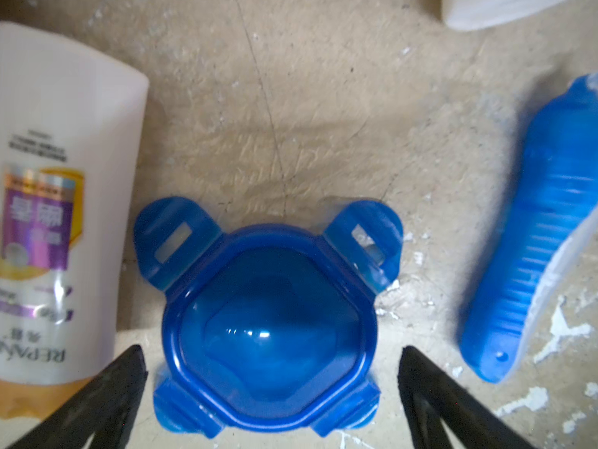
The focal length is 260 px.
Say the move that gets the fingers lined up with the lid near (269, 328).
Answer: 0.001 metres left, then 0.003 metres up
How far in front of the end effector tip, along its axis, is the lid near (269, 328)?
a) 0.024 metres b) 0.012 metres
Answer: b) 0.012 metres
